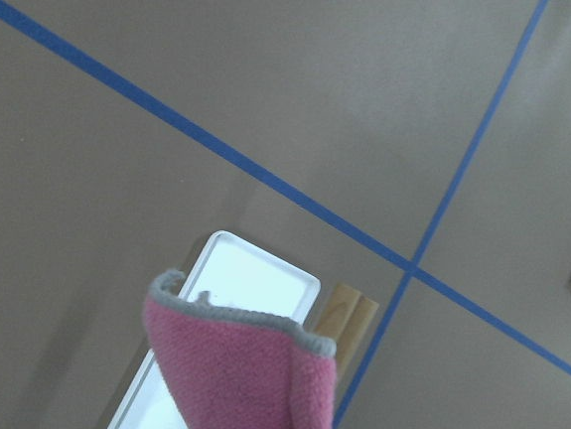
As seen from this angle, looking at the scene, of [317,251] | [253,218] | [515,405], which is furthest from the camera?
[515,405]

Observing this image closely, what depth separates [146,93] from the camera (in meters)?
0.311

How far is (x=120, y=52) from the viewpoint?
301 millimetres

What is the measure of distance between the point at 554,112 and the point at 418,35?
8.04 inches

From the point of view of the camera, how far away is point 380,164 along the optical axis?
40.9cm

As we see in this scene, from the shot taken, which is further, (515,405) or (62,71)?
(515,405)

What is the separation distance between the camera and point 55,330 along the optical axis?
0.302m

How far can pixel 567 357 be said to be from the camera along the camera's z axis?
22.83 inches

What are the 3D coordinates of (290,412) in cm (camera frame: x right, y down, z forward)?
(0.2, 6.8, 15.7)

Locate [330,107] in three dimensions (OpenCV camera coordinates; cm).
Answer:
(3.6, -8.7, 37.8)

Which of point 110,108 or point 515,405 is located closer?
point 110,108

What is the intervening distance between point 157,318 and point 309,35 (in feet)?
0.879

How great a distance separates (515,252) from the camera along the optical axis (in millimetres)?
507

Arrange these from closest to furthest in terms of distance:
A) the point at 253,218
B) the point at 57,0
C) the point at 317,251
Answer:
the point at 57,0 → the point at 253,218 → the point at 317,251

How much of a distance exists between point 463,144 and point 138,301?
0.329 m

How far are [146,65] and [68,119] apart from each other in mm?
63

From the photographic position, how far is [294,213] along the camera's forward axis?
1.231 ft

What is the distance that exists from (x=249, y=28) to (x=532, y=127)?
32.8 cm

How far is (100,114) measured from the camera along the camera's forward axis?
300 mm

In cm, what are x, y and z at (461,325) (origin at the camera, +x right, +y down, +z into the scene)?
(18.2, 11.5, 48.2)

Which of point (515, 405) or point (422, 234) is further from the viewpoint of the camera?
point (515, 405)

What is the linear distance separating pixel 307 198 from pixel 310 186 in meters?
0.010

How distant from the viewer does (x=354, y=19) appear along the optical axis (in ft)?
1.240
